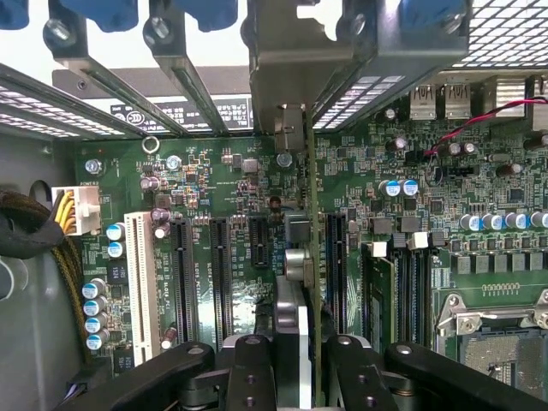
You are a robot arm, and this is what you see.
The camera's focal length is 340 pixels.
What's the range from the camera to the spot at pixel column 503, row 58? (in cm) around 13.4cm
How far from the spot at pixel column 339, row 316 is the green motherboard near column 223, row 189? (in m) around 0.091m
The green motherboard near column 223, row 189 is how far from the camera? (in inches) around 7.1in
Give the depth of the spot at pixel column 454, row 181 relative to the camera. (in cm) around 18.4cm
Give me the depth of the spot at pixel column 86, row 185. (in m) around 0.175m
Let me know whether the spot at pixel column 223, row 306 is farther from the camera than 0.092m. yes
